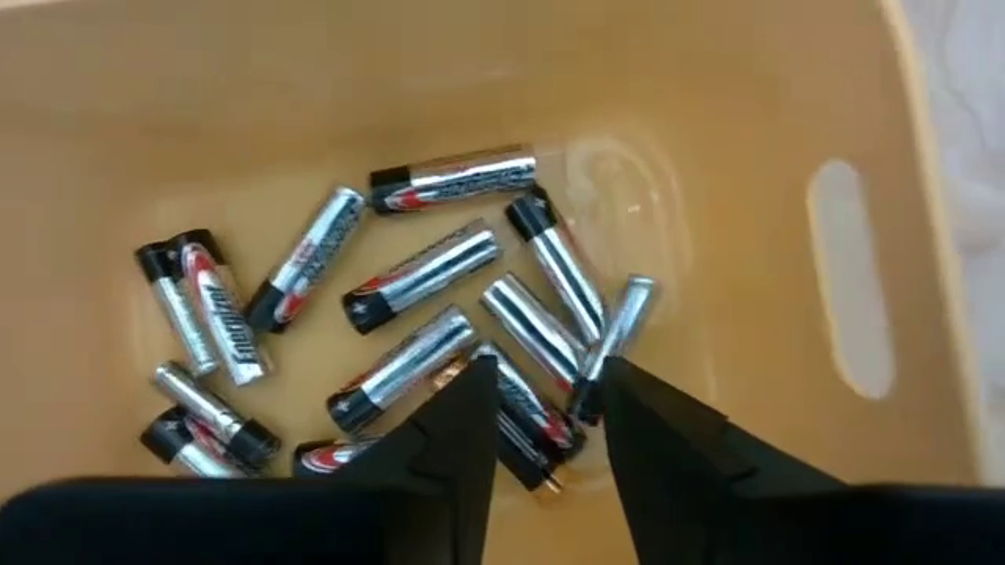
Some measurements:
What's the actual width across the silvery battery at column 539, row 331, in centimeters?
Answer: 1.3
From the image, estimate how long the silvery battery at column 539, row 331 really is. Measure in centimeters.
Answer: 3.5
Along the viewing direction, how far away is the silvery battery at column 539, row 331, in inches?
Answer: 5.8
